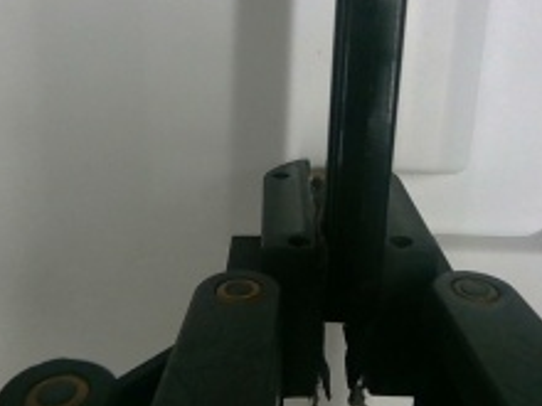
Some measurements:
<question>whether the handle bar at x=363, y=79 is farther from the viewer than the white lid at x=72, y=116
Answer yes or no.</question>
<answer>No.</answer>
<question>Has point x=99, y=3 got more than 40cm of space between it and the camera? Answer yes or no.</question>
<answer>No.</answer>
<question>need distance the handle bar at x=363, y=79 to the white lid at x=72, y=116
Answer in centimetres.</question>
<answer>12.6cm.</answer>
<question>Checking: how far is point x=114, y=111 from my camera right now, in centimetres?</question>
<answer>17.2cm.</answer>
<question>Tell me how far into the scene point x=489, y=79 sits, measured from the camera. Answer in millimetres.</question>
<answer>163mm.</answer>
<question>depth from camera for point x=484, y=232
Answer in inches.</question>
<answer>7.0in.</answer>
